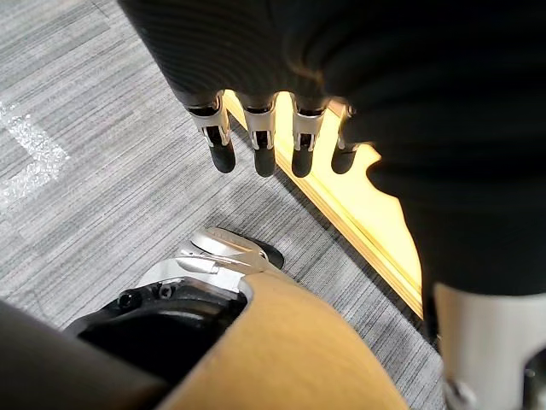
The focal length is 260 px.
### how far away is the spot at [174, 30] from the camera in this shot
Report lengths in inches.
2.4in

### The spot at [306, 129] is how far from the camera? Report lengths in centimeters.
13.7cm

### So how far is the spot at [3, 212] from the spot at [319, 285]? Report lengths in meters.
0.687m

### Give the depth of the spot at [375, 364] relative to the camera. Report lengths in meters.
0.118m

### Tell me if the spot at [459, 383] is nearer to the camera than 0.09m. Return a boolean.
True

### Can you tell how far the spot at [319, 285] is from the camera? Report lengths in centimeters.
58.9cm

